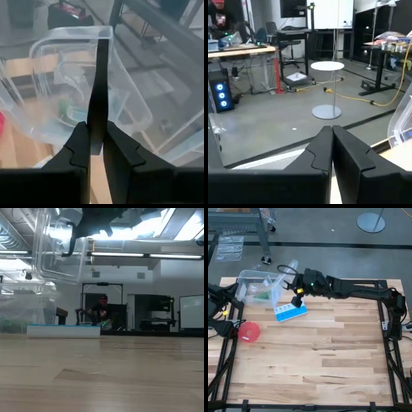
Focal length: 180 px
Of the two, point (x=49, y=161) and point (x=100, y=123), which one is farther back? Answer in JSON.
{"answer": "point (x=100, y=123)"}
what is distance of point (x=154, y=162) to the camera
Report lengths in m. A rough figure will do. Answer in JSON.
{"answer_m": 0.07}
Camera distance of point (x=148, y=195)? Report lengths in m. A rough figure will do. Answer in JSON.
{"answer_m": 0.05}
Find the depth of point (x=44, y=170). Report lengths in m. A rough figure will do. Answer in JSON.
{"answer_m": 0.03}
